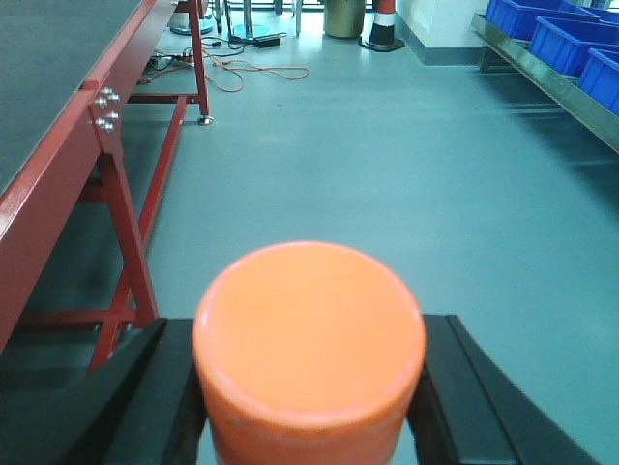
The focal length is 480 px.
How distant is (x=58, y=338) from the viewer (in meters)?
1.32

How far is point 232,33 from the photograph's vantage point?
3108 mm

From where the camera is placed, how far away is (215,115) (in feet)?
7.84

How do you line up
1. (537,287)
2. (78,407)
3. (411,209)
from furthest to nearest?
1. (411,209)
2. (537,287)
3. (78,407)

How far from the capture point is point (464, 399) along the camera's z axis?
8.8 cm

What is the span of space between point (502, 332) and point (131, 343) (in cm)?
146.7

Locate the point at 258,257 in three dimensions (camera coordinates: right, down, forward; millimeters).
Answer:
(-9, 10, 109)

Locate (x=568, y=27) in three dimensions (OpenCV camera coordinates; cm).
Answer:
(123.7, -84.2, 220.3)

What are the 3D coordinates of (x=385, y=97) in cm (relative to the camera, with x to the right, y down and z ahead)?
(47.4, -61.9, 259.6)

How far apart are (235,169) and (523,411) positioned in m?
1.97

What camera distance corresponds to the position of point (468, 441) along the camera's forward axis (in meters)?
0.08

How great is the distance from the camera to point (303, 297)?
0.10 m

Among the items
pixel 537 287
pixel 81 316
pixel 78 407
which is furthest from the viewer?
pixel 537 287

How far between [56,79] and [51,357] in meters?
0.76

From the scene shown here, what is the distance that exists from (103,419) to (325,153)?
6.841ft

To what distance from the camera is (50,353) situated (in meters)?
1.29

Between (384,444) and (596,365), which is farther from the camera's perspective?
(596,365)

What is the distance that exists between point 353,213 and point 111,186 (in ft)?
3.45

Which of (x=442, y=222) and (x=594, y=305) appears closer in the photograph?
(x=594, y=305)

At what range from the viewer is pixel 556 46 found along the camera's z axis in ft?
6.86

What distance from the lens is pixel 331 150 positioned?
2155 mm

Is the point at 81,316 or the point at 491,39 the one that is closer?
the point at 81,316

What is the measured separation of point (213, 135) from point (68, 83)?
53.35 inches
